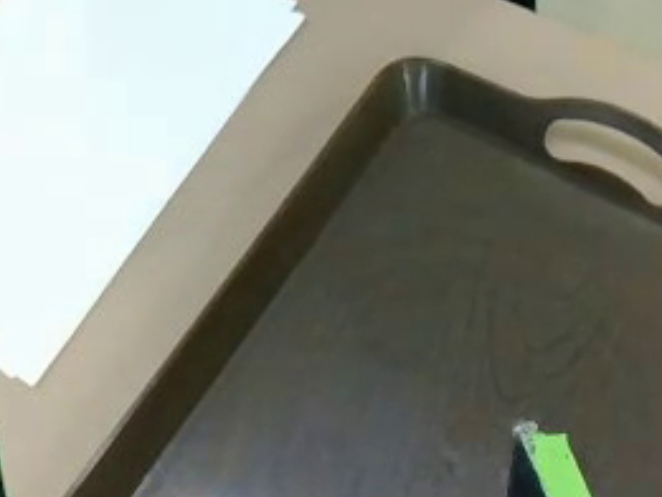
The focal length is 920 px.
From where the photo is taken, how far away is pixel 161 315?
50.4 centimetres

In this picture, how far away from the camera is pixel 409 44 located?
1.875 feet

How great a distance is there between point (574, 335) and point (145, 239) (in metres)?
0.25

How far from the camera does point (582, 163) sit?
513mm

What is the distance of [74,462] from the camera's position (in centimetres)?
46.9

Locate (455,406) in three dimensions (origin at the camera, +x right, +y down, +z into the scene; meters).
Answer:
(0.064, 0.081, 0.461)

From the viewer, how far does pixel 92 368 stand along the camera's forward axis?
493mm

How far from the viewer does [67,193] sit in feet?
1.79

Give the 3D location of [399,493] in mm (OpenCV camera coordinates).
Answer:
(35, 121, 444)

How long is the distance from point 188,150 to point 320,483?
0.720 feet

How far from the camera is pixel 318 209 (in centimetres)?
51.0

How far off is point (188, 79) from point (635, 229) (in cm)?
29.1

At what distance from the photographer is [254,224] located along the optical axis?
0.52 metres

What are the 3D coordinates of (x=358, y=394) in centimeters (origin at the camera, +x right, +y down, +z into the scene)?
(1.5, 7.5, 47.0)

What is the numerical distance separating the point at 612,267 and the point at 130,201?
0.28 m

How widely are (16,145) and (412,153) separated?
0.833 ft

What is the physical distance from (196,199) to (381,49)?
153mm

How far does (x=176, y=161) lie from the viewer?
0.55 meters
